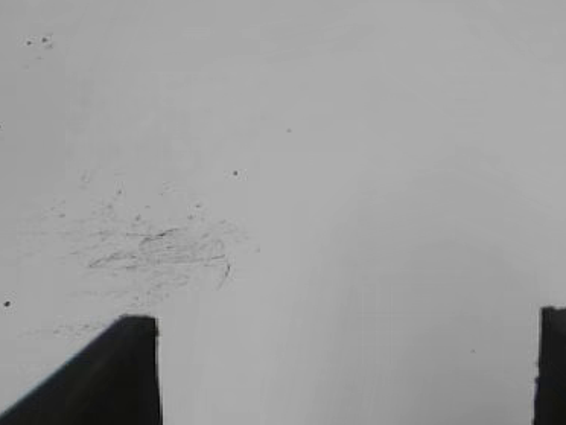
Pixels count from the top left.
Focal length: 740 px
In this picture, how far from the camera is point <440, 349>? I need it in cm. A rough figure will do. 37 centimetres
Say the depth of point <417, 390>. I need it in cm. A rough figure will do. 35 centimetres
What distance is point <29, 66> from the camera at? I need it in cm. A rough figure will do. 50 centimetres
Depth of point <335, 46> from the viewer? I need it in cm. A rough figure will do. 50 centimetres
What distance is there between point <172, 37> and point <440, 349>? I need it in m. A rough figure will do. 0.28 metres
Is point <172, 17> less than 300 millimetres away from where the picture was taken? no
